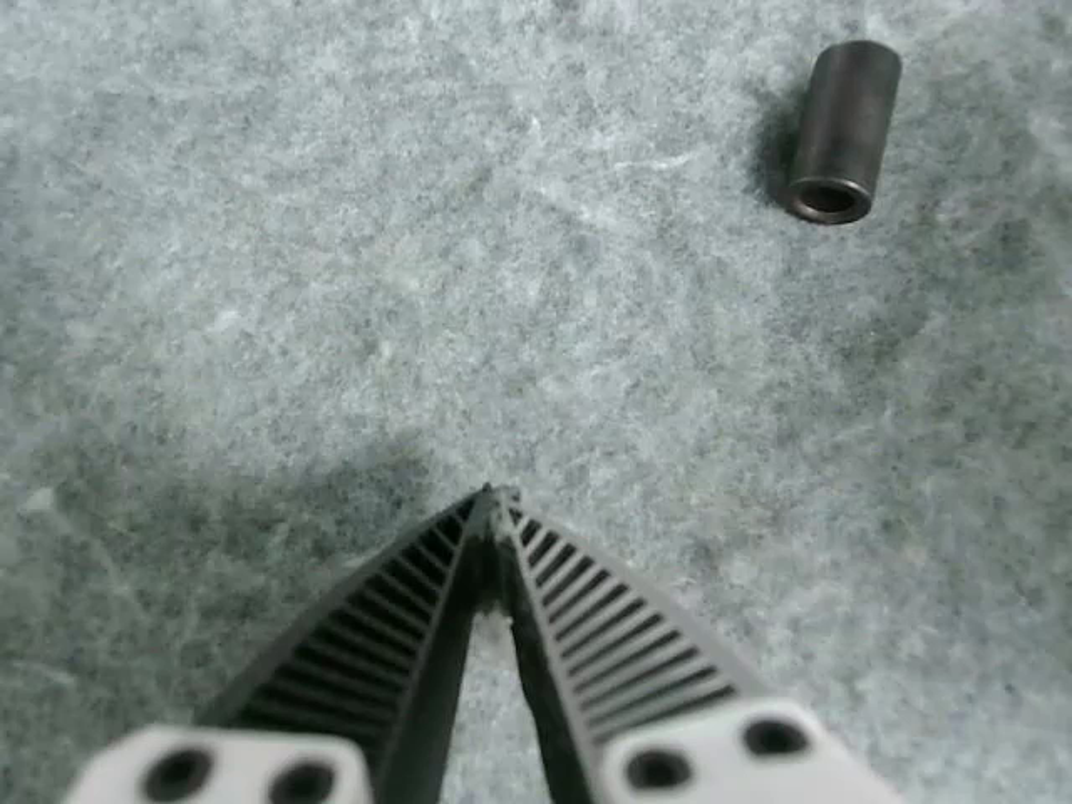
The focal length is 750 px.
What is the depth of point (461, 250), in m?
0.161
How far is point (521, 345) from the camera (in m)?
0.156
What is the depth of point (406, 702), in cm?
8.2
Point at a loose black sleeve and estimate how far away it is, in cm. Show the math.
Pixel: (841, 133)
Edge pixels: (821, 222), (865, 40)
Size in pixels = sqrt((865 - 821)**2 + (222 - 40)**2) = 187 px
True size ~ 3.7 cm
Distance = focal length * true size / size in pixels = 750 * 3.7 / 187 = 14.8 cm
